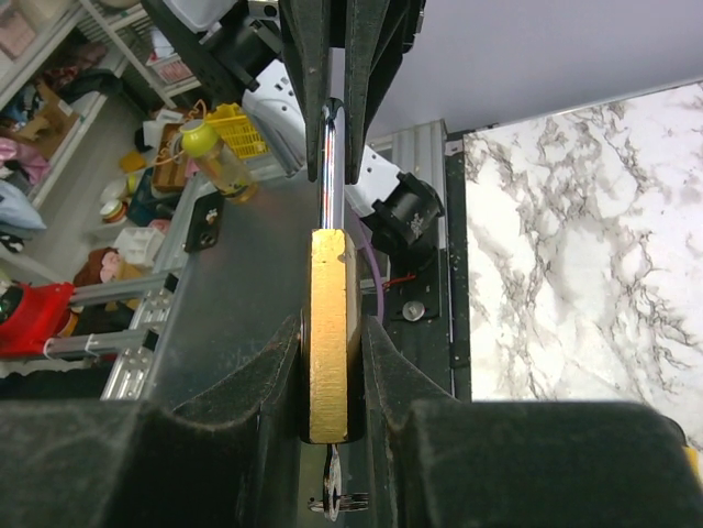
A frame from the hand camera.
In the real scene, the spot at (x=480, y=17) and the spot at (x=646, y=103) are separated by 27 cm, point to point.
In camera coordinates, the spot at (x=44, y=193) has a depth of 176 cm.
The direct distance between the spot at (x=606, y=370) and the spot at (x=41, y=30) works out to 253 cm.
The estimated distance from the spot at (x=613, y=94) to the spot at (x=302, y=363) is 79 cm.
